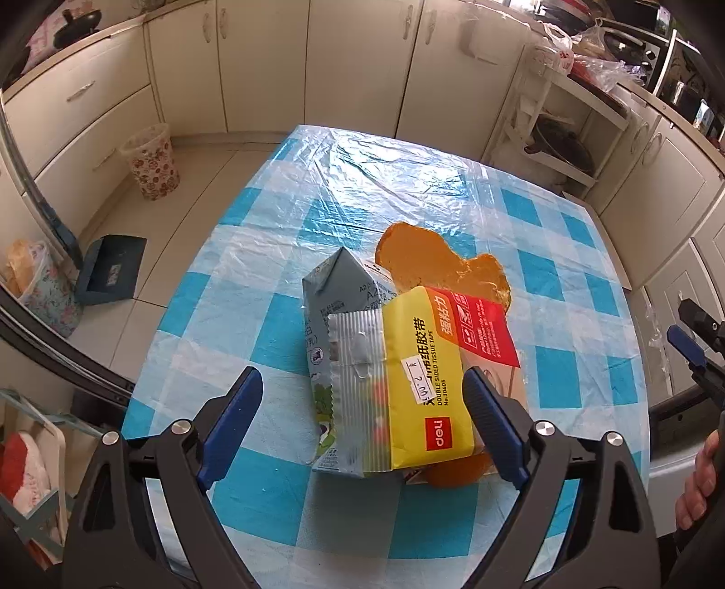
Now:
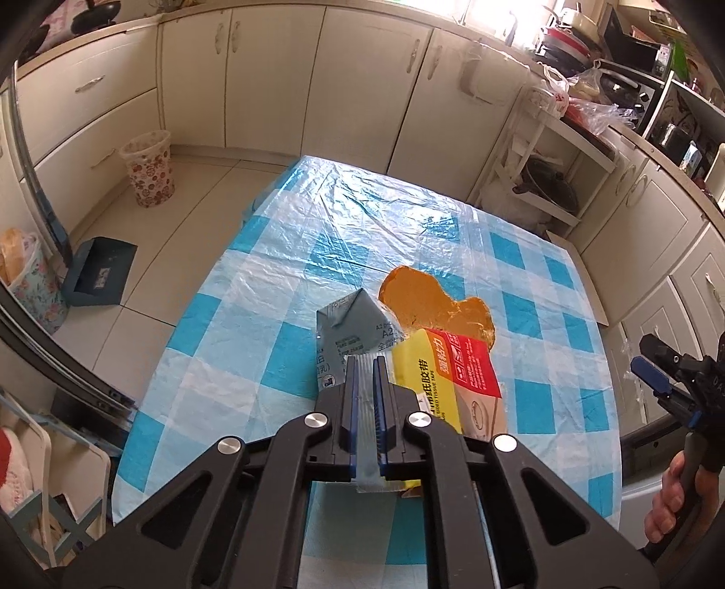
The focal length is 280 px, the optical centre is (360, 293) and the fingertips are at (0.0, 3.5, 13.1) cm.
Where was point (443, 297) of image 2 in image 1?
[450, 256]
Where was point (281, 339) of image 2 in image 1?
[272, 311]
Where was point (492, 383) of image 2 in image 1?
[508, 350]
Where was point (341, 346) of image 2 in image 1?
[327, 315]
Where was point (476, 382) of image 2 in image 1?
[488, 347]
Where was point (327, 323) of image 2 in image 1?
[310, 289]
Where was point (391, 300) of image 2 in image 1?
[390, 261]
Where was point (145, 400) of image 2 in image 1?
[137, 386]
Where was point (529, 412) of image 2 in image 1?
[552, 384]
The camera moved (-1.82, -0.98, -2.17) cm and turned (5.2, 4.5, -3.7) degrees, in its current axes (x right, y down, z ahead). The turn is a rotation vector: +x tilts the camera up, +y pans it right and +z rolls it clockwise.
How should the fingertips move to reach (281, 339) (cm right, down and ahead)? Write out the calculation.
Same point in image 1: (272, 311)
Lens distortion: small
Corrected for the turn = (272, 311) rotated by (-5.2, -4.5, 3.7) degrees = (244, 331)
Parallax in x = 244 - 281 = -37 px
Pixels from centre = 244 - 360 = -116 px
Depth = (focal length * move right - pixels from centre * move ahead) / parallax = (280 * (-1.82) - (-116) * (-2.17)) / (-37) = (-509.6 - 251.72) / (-37) = -761.32 / (-37) = 20.6 cm
Right of the camera ≈ -6.1 cm
Down from the camera ≈ 3.5 cm
From the fingertips = (right, down, depth) - fingertips = (-6.1, 3.5, 20.6) - (0.0, 3.5, 13.1) = (-6.1, 0.0, 7.5) cm
Between the fingers? no
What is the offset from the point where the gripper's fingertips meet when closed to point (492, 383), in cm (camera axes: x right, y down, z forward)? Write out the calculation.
Same point in image 1: (508, 350)
Lens distortion: too large to triangulate
Depth by eye ≈ 17.5 cm
Right of the camera ≈ 9.3 cm
Down from the camera ≈ 6.3 cm
From the fingertips = (right, down, depth) - fingertips = (9.3, 6.3, 17.5) - (0.0, 3.5, 13.1) = (9.3, 2.8, 4.4) cm
Between the fingers? no
